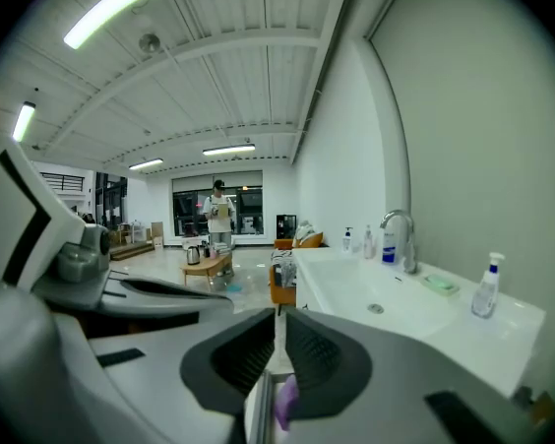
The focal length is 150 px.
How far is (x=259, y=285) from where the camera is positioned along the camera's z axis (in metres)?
2.075

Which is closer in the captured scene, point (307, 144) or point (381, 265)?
point (381, 265)

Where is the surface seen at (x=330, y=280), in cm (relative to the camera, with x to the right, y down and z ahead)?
(28.1, 30.6, 72.9)

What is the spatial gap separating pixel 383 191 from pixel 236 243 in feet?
14.626

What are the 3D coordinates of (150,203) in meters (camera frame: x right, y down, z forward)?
(-4.561, -0.751, 4.404)

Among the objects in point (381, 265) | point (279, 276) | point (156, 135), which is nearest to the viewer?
point (381, 265)

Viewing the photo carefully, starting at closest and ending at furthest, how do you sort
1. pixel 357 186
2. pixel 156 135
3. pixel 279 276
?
1. pixel 357 186
2. pixel 279 276
3. pixel 156 135

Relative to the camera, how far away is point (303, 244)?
201.9 centimetres

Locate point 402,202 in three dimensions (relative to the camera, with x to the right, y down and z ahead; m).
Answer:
(0.725, -0.127, 0.712)

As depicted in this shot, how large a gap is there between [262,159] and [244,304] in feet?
13.481

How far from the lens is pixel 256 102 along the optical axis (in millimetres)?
2126

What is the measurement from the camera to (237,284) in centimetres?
208.7

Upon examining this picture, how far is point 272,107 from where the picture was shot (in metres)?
2.270

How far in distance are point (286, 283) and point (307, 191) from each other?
2.028 metres

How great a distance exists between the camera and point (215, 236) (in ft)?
7.865

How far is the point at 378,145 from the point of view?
74.7 centimetres

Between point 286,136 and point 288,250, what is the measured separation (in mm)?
2650

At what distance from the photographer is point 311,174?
249.7 centimetres

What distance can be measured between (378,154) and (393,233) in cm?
50.7

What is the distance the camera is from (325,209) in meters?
1.810

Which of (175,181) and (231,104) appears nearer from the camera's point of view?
(231,104)

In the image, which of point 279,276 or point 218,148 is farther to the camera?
point 218,148

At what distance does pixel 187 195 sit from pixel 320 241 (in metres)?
4.498
